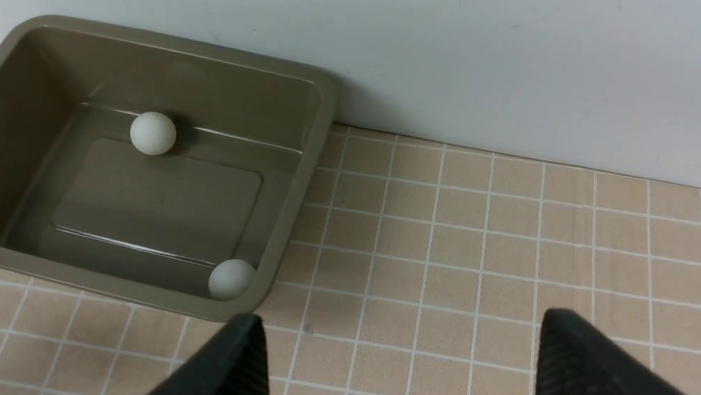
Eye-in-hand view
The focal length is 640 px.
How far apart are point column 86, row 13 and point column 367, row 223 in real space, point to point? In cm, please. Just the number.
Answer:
31.5
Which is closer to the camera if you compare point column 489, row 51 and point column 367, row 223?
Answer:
point column 489, row 51
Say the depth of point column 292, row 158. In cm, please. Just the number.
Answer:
61.6
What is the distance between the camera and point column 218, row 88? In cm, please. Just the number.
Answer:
58.6
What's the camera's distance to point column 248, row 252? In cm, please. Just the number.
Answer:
57.3
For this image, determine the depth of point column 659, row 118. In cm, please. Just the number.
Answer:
51.3
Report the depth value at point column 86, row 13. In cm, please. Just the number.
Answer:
58.7
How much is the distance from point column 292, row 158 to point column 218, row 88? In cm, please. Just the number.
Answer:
9.3
